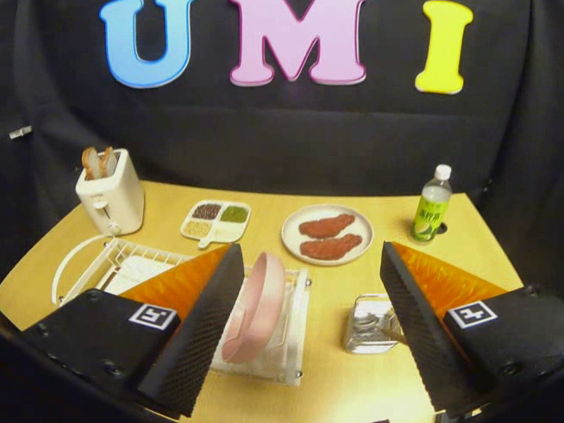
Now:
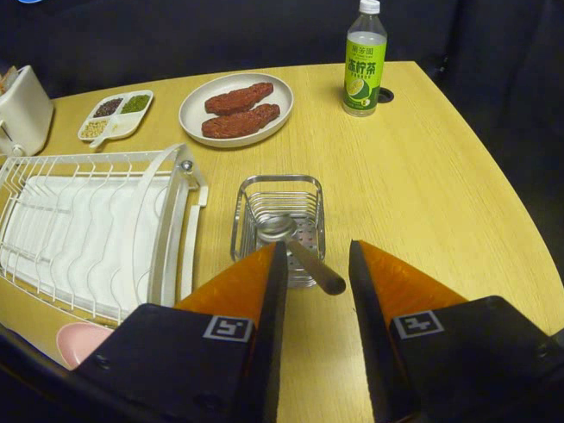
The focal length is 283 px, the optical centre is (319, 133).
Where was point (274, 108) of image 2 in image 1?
[358, 238]
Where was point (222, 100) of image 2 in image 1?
[314, 226]
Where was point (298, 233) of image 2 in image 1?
[381, 330]
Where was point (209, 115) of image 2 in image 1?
[304, 236]
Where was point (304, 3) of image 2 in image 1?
[381, 140]
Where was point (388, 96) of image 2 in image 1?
[443, 228]
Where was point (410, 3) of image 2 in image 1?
[466, 138]
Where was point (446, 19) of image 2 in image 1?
[494, 147]
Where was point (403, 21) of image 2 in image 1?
[458, 155]
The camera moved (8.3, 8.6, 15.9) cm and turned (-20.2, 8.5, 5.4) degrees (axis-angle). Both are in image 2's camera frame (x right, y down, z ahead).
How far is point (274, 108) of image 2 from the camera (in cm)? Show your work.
In image 1: (358, 238)
Lens distortion: too large to triangulate
Estimated depth ≈ 45.0 cm
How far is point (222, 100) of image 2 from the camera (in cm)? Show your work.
In image 1: (314, 226)
Lens distortion: too large to triangulate
Estimated depth ≈ 47.2 cm
